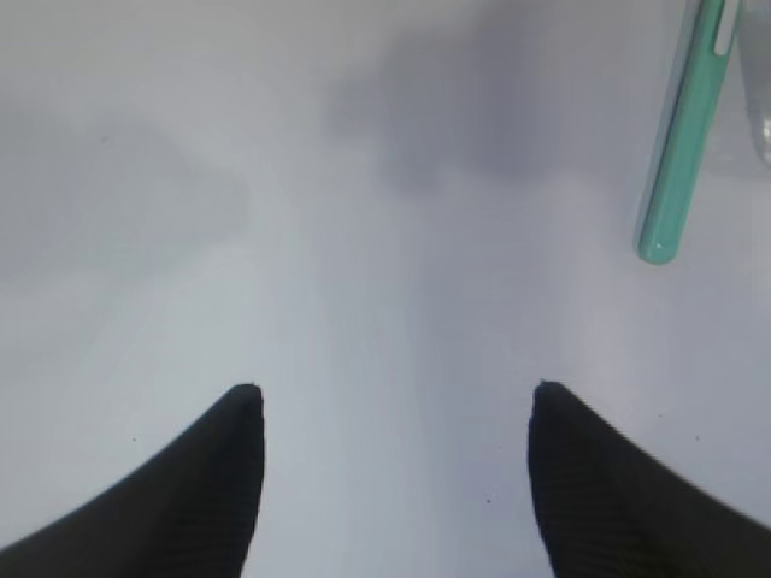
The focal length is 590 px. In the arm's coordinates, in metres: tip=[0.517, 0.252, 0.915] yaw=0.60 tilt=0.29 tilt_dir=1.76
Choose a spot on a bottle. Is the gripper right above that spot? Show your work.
Bottle: at (755, 21)
Going straight down, the gripper lands at: (355, 315)
Gap right in the image ~ 0.179 m
Gap up in the image ~ 0.130 m
Image right, in the arm's axes = (cos(yaw), sin(yaw)) = (cos(0.60), sin(0.60)) = (0.825, 0.565)
Image up, in the arm's axes = (-sin(yaw), cos(yaw)) = (-0.565, 0.825)
Move = gap right * image right + gap up * image up = 0.179 * (0.825, 0.565) + 0.130 * (-0.565, 0.825) = (0.074, 0.208) m
Goal = tip + move = (0.517, 0.252) + (0.074, 0.208) = (0.591, 0.460) m
Length of the move = sqrt(0.074**2 + 0.208**2) = 0.221 m
Lined up (within 0.02 m)? 0.221 >= 0.02, so no
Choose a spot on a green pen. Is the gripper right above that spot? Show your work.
Green pen: at (711, 45)
Going straight down, the gripper lands at: (355, 315)
Gap right in the image ~ 0.151 m
Gap up in the image ~ 0.116 m
Image right, in the arm's axes = (cos(yaw), sin(yaw)) = (cos(0.60), sin(0.60)) = (0.825, 0.565)
Image up, in the arm's axes = (-sin(yaw), cos(yaw)) = (-0.565, 0.825)
Move = gap right * image right + gap up * image up = 0.151 * (0.825, 0.565) + 0.116 * (-0.565, 0.825) = (0.059, 0.181) m
Goal = tip + move = (0.517, 0.252) + (0.059, 0.181) = (0.576, 0.433) m
Length of the move = sqrt(0.059**2 + 0.181**2) = 0.190 m
Lined up (within 0.02 m)? 0.190 >= 0.02, so no
